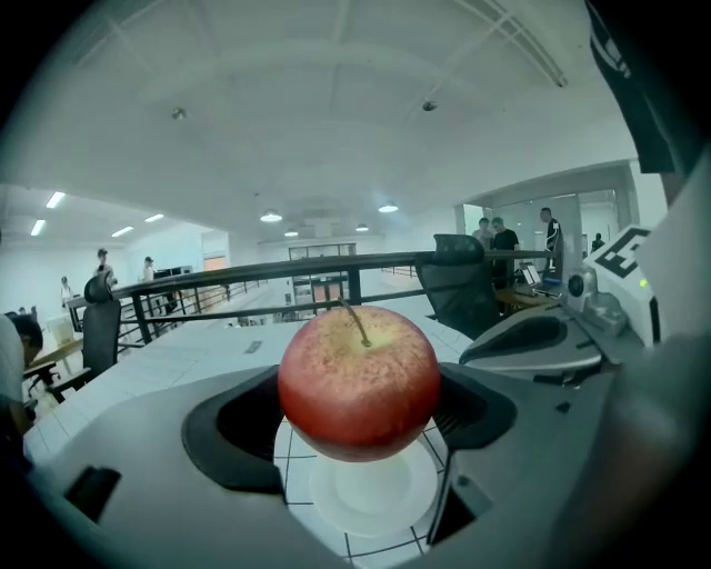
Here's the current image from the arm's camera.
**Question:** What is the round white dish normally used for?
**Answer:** Serving or holding food

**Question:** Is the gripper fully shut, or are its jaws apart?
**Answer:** Its jaws are apart, with the fruit between them.

**Question:** Please identify which of the red apple located at [358, 385] and pixel [402, 300] is nearest the camera.
**Answer:** Closer: the red apple located at [358, 385]

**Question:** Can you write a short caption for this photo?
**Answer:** A red and yellow apple sits between a gripper's dark fingers above a white plate, with a railing and people in the background.

